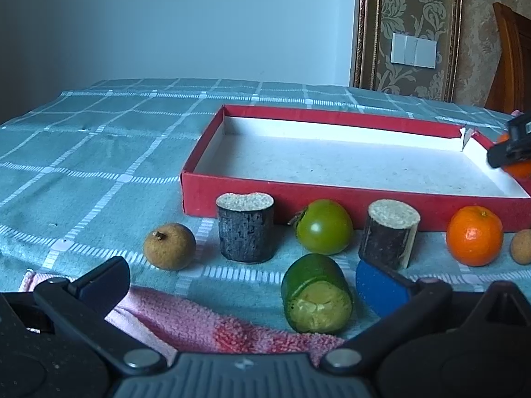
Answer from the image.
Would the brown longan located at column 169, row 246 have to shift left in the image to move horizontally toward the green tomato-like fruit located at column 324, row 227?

no

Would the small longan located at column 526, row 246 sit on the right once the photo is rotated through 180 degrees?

no

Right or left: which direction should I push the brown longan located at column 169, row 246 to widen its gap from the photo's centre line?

left

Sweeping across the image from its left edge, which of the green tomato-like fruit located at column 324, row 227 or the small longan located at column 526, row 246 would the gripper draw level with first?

the green tomato-like fruit

